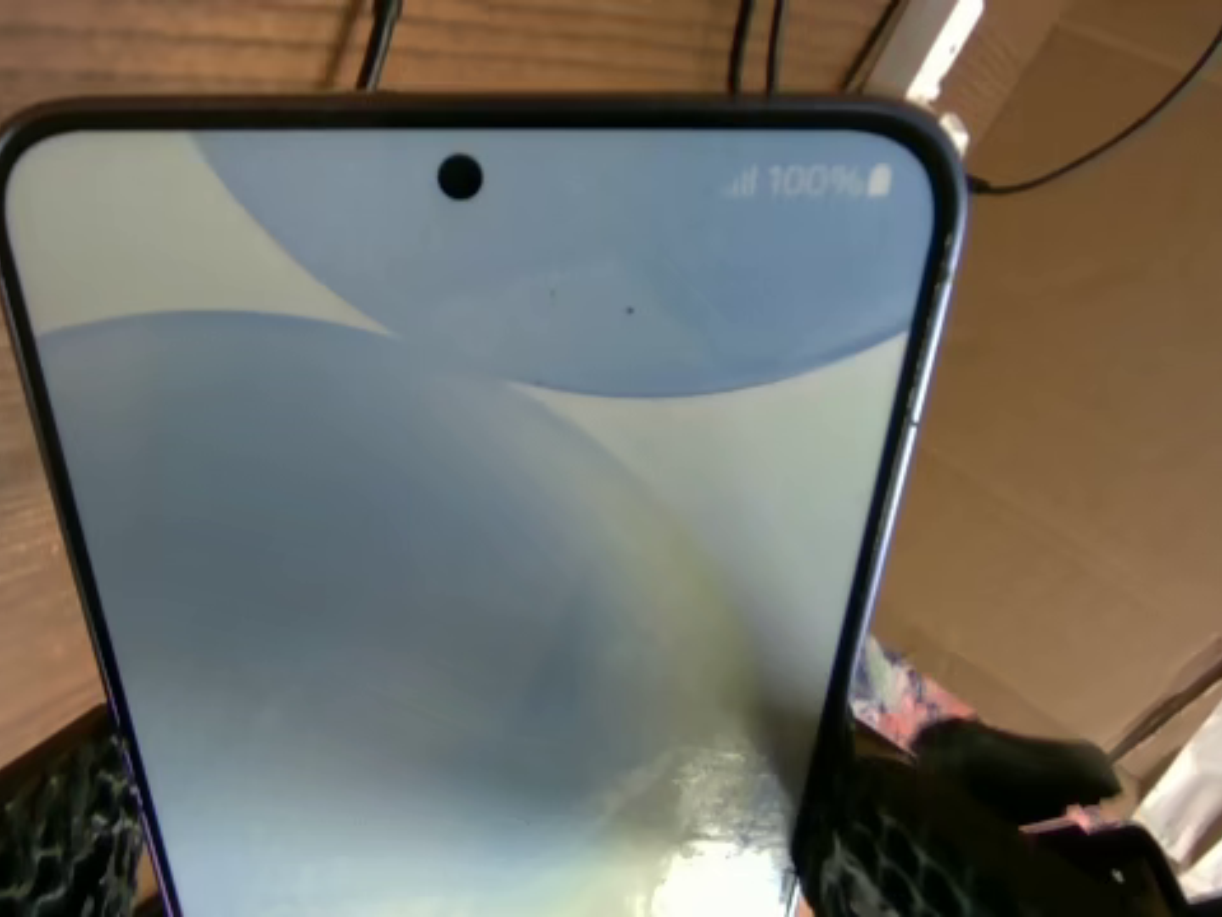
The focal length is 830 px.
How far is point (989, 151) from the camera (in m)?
0.780
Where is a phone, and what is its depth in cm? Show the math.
Pixel: (474, 355)
Edge pixels: (58, 503), (895, 507)
Apparent size = sqrt((895 - 58)^2 + (507 - 503)^2) = 837 px
True size ≈ 7.6 cm
Depth = focal length * true size / apparent size = 830 * 7.6 / 837 = 7.5 cm
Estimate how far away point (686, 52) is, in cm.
30.8
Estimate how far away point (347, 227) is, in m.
0.064
